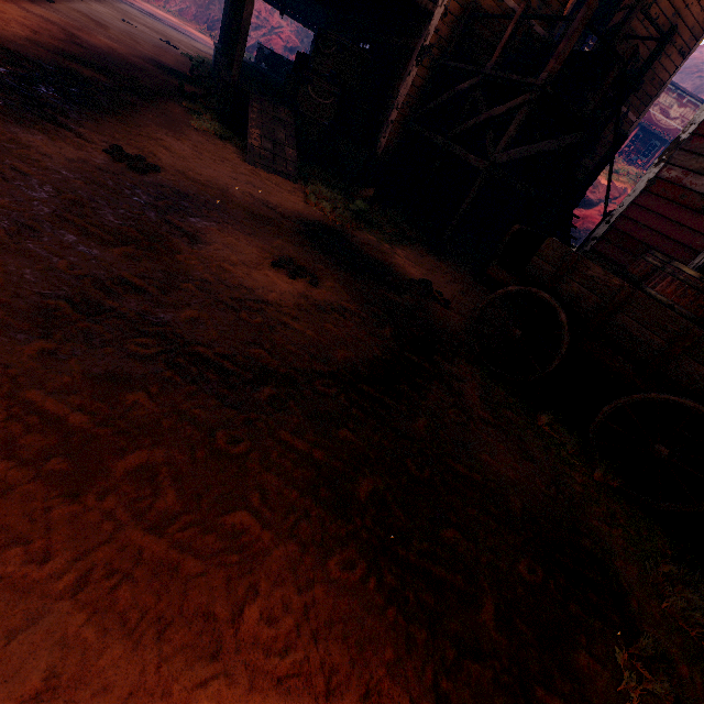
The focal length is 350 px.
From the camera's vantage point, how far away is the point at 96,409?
2006mm

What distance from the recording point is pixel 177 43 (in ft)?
61.3

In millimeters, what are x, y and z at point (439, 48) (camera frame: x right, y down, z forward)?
(2116, -7331, 8516)

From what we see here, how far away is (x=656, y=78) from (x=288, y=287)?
14.1 metres

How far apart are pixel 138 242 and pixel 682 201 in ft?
24.1

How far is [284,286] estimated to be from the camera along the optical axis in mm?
3955

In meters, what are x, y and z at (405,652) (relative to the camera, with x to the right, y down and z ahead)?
(0.26, 1.49, 1.74)

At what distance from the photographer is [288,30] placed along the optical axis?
39969mm

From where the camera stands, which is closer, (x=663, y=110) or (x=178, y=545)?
(x=178, y=545)

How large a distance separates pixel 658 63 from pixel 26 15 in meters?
17.1

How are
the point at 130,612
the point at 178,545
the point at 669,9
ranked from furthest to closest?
the point at 669,9 → the point at 178,545 → the point at 130,612

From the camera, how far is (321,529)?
6.66 feet

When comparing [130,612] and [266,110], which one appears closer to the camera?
[130,612]

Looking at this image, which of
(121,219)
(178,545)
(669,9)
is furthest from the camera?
(669,9)

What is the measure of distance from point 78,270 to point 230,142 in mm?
6427

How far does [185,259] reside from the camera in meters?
3.56

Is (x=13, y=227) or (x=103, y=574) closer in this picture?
(x=103, y=574)

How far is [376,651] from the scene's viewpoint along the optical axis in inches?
66.5

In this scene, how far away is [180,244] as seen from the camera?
3715mm

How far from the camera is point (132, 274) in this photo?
302 cm

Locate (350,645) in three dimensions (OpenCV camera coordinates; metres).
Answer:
(-0.01, 1.38, 1.66)

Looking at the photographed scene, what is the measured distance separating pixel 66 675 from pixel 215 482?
34.6 inches

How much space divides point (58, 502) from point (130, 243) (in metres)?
2.58
